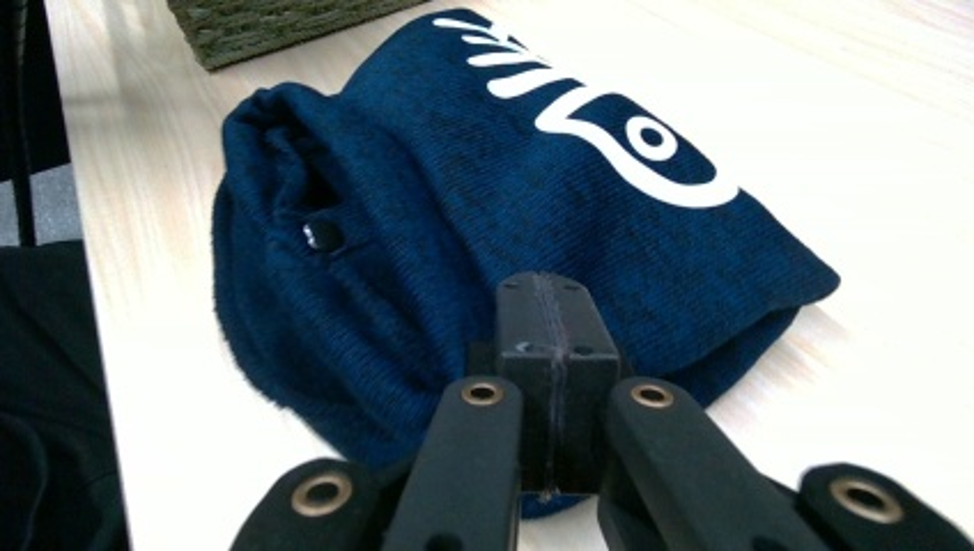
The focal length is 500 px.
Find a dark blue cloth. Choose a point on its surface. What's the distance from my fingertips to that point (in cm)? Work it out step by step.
Where the fingertips would meet: at (525, 304), depth ≈ 11.2 cm
Dark blue cloth: at (437, 180), depth ≈ 16.1 cm
Ahead = object depth − fingertip depth = 16.1 − 11.2 = 4.9 cm
Right of the fingertips ≈ -2.4 cm
Down from the fingertips ≈ -3.7 cm
Total distance = √(ahead² + right² + down²) = √(4.9² + (-2.4)² + (-3.7)²) = 6.6 cm
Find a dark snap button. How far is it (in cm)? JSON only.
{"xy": [327, 237], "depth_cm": 15.7}
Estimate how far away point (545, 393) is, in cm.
7.8
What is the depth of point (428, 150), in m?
0.166
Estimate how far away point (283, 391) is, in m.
0.171
